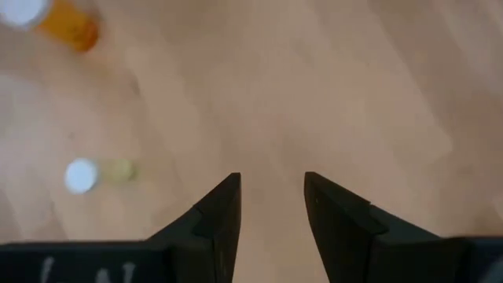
**Question:** How should the gripper move laterally to back off from the white cap located at (82, 172): to the right or to the left?
**Answer:** Right.

**Question:** Compared with the white-capped orange bottle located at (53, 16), is the gripper farther left? (Y/N)
**Answer:** N.

**Question:** To head to the white cap located at (82, 172), should the white-capped orange bottle move down or up in the image?
**Answer:** Down.

